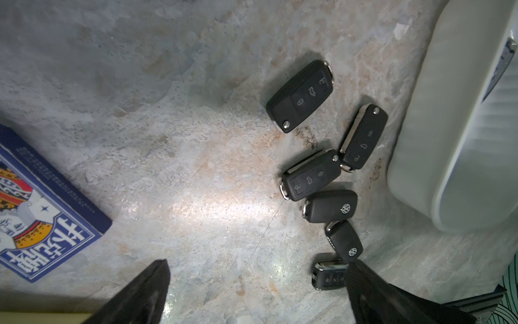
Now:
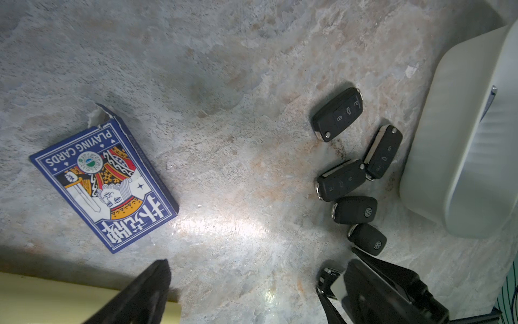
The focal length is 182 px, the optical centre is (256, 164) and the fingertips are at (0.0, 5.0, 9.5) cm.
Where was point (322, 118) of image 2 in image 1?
[277, 105]
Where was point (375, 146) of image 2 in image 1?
[352, 132]
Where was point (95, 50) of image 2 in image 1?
out of view
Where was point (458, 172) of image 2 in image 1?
[450, 168]
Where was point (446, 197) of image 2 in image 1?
[435, 196]
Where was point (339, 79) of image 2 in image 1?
[301, 50]
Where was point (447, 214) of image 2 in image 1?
[436, 214]
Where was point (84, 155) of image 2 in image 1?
out of view
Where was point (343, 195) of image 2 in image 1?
[316, 191]
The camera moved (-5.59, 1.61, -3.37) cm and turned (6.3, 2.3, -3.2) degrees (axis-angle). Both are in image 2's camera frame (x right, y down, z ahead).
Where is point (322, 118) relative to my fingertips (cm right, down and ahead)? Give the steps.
Same point in image 1: (277, 105)
Lens distortion: small
Without the rotation = (277, 105) rotated by (-6.3, -2.3, 3.2) degrees = (272, 128)
Parallax in x = 272 − 322 = -50 px
Pixels from centre = 272 − 256 = 16 px
Depth = (focal length × move right − pixels from centre × move ahead) / parallax = (182 × (-5.59) − 16 × (-3.37)) / (-50) = (-1017.38 − (-53.92)) / (-50) = -963.46 / (-50) = 19.3 cm
Right of the camera ≈ 7.0 cm
Down from the camera ≈ -4.5 cm
From the fingertips = (right, down, depth) − fingertips = (7.0, -4.5, 19.3) − (0.0, 5.0, 9.5) = (7.0, -9.5, 9.8) cm
Between the fingers? no
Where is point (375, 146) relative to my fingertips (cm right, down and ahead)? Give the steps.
Same point in image 1: (352, 132)
Lens distortion: small
Without the rotation = (352, 132) rotated by (-6.3, -2.3, 3.2) degrees = (343, 158)
Parallax in x = 343 − 375 = -32 px
Pixels from centre = 343 − 256 = 87 px
Depth = (focal length × move right − pixels from centre × move ahead) / parallax = (182 × (-5.59) − 87 × (-3.37)) / (-32) = (-1017.38 − (-293.19)) / (-32) = -724.19 / (-32) = 22.6 cm
Right of the camera ≈ 14.8 cm
Down from the camera ≈ -2.1 cm
From the fingertips = (right, down, depth) − fingertips = (14.8, -2.1, 22.6) − (0.0, 5.0, 9.5) = (14.8, -7.1, 13.1) cm
Between the fingers? no
